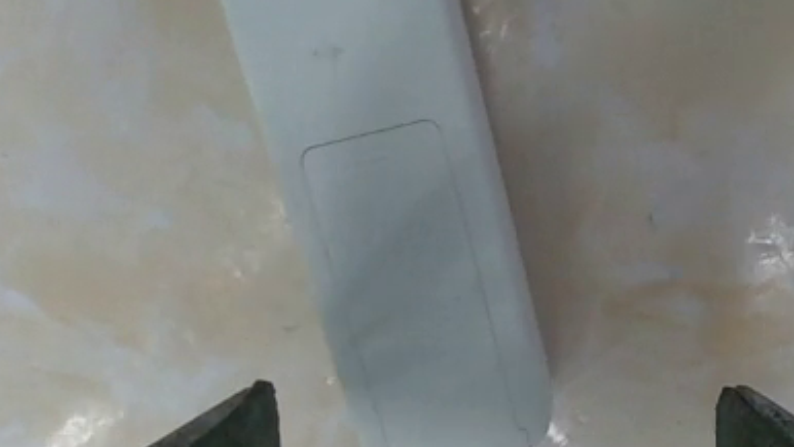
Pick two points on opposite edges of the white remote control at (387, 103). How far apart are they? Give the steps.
True span ≈ 3.6 cm
Edges: (267, 139), (476, 77)
Span in pixels = √((476 - 267)² + (139 - 77)²) = 218 px
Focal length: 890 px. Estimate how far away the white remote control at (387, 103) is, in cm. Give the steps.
Depth = focal length · true span / span in pixels = 890 · 3.6 / 218 = 14.7 cm
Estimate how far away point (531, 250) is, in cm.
17.1
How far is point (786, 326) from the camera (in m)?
0.172
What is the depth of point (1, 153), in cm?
17.1
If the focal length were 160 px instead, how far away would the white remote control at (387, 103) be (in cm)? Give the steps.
Depth = focal length · true span / span in pixels = 160 · 3.6 / 218 = 2.6 cm
